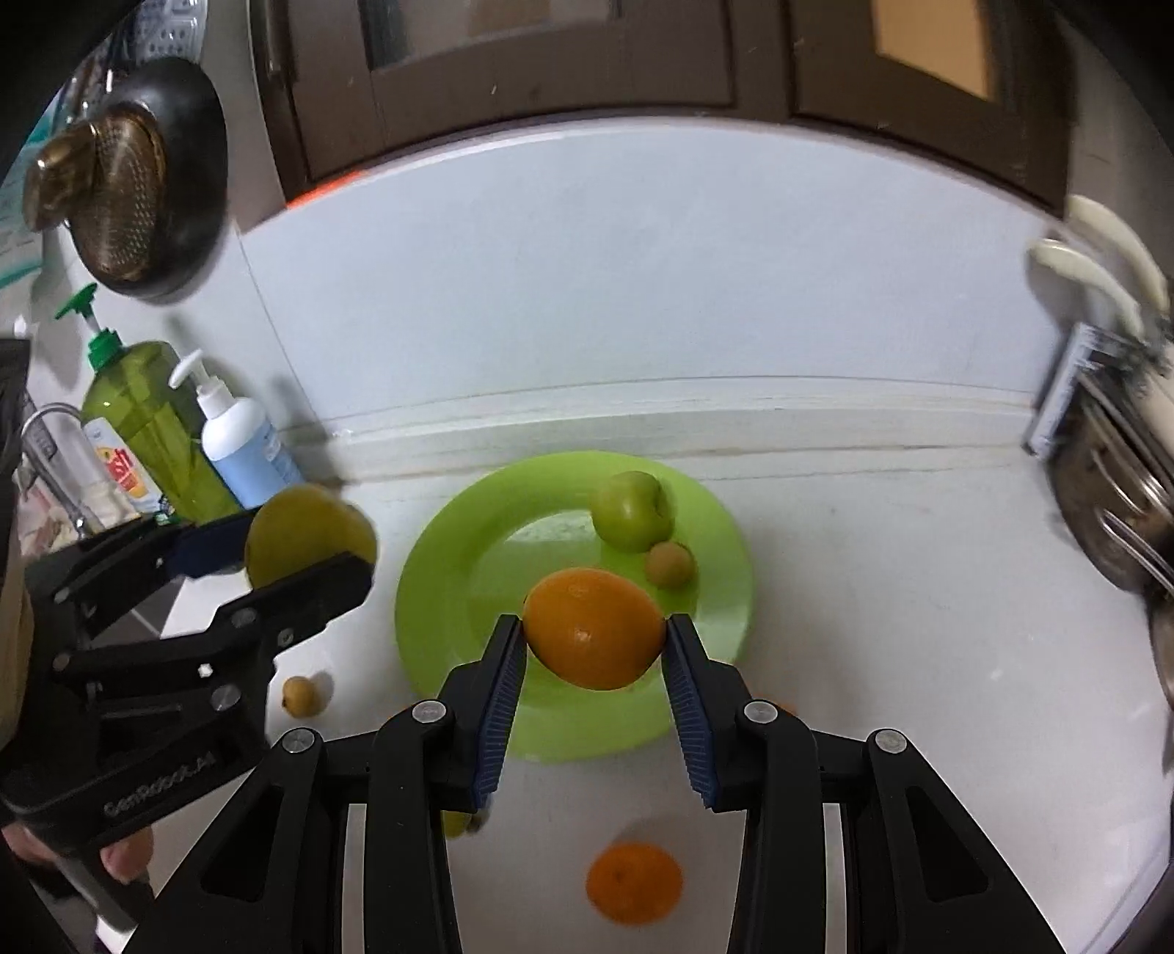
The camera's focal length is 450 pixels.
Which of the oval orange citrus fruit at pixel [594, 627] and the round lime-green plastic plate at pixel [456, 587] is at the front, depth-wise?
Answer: the oval orange citrus fruit
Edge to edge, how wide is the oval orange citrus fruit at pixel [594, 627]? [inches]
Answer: 1.4 in
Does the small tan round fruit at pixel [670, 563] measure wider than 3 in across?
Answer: nope
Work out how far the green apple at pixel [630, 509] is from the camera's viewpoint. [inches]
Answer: 10.6 in
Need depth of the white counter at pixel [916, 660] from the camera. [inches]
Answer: 8.6 in
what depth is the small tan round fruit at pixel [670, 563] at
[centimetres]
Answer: 26.0 cm
